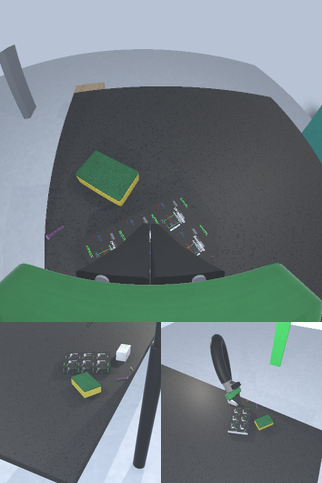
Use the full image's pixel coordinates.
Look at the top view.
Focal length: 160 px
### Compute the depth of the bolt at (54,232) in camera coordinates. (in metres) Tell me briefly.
Seen from the camera, the bolt at (54,232) lies at a depth of 0.253 m.

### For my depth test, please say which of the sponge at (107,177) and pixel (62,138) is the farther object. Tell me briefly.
For the sponge at (107,177) versus pixel (62,138), the deeper object is pixel (62,138).

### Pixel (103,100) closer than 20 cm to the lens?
No.

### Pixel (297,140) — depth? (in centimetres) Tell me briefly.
Along the camera's viewing axis, pixel (297,140) is 54.6 cm out.

